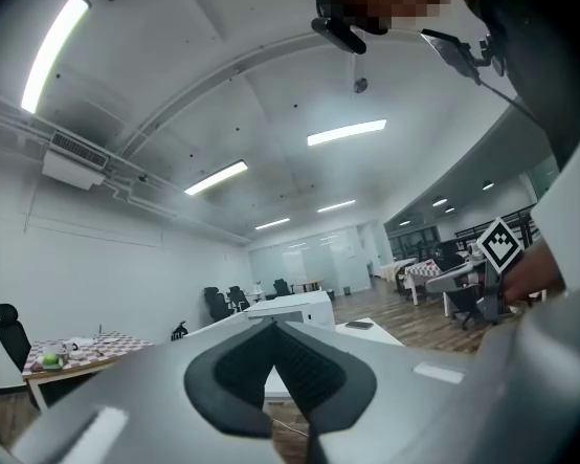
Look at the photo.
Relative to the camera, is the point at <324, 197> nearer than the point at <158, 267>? nope
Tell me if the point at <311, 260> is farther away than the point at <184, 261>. yep
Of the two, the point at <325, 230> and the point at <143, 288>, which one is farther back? point at <325, 230>
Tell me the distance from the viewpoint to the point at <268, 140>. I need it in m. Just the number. 3.06
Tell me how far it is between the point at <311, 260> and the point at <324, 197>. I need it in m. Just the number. 2.51
